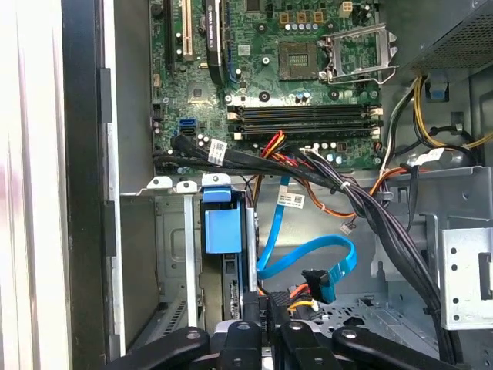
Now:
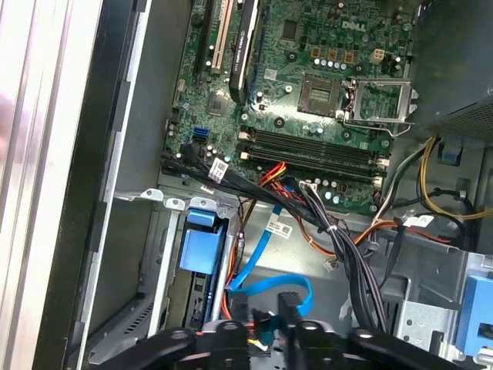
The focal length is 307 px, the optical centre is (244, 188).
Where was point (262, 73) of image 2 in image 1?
[235, 51]
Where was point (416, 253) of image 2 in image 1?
[435, 188]
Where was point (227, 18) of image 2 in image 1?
[188, 3]
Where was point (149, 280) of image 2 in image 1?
[168, 287]
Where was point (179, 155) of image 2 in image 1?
[170, 151]
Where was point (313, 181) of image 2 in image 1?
[312, 146]
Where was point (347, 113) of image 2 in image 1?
[329, 72]
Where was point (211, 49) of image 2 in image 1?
[178, 37]
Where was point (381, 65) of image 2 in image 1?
[352, 18]
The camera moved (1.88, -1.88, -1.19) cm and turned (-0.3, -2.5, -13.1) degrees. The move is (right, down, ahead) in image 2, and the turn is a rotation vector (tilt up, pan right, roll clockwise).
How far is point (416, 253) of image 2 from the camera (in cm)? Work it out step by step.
In image 1: (435, 188)
Lens distortion: small
With the camera's turn undone = (435, 188) rotated by (0.3, 2.5, 13.1) degrees = (449, 232)
Shift in x = 449 - 416 = 33 px
Pixels from centre = 449 - 244 = 205 px
Depth = (focal length * move right - pixels from centre * move ahead) / shift = (307 * 1.88 - 205 * (-1.19)) / 33 = (577.16 - (-243.95)) / 33 = 821.11 / 33 = 24.9 cm
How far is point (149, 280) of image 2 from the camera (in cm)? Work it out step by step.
In image 1: (168, 287)
Lens distortion: small
With the camera's turn undone = (168, 287) rotated by (0.3, 2.5, 13.1) degrees = (162, 266)
Shift in y = 266 - 280 = -14 px
Pixels from centre = 266 - 188 = 78 px
Depth = (focal length * move down - pixels from centre * move ahead) / shift = (307 * (-1.88) - 78 * (-1.19)) / (-14) = (-577.16 - (-92.82)) / (-14) = -484.34 / (-14) = 34.6 cm
